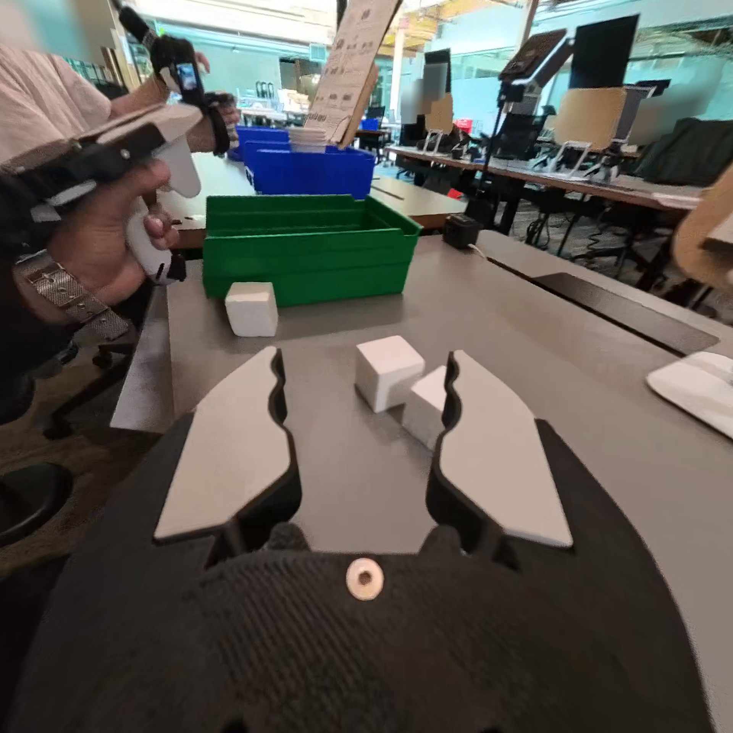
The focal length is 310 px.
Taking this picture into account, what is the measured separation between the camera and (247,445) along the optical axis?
0.079 meters

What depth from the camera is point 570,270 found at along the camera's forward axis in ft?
2.045

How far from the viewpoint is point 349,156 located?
0.712 meters

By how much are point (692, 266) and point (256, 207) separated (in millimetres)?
571

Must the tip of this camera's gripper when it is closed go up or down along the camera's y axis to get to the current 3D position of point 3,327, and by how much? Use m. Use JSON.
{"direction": "up", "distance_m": 0.020}

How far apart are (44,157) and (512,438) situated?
0.328 m

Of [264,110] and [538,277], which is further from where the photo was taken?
[264,110]

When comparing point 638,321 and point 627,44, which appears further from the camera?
point 627,44

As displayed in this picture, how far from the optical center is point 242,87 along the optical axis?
4.844 m

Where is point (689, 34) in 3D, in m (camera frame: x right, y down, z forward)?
(4.288, -4.405, 4.085)

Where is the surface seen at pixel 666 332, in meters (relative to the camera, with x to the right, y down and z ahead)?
(0.439, -0.049, 0.450)

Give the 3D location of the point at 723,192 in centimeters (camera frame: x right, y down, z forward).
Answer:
(32.5, -15.9, 28.0)

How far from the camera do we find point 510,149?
9.175 feet

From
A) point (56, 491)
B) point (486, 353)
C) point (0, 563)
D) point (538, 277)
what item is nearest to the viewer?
point (486, 353)

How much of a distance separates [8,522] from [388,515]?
116.1 cm

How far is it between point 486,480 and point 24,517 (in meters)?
1.258

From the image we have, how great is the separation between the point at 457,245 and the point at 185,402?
609mm

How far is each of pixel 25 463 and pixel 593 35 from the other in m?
2.780

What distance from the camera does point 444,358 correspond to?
0.368 meters

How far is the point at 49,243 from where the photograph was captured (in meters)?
0.222

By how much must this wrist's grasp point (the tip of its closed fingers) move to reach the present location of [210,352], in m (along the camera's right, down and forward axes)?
(-0.177, -0.008, 0.204)

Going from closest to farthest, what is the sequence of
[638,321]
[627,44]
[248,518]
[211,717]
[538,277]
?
[211,717] < [248,518] < [638,321] < [538,277] < [627,44]

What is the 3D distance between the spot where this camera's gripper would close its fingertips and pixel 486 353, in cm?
28.2

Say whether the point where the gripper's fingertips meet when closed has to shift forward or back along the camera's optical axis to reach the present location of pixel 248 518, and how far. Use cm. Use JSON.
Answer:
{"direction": "back", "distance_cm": 8.1}

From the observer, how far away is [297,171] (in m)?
0.694

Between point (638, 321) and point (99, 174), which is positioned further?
point (638, 321)

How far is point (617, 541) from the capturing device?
6.0 centimetres
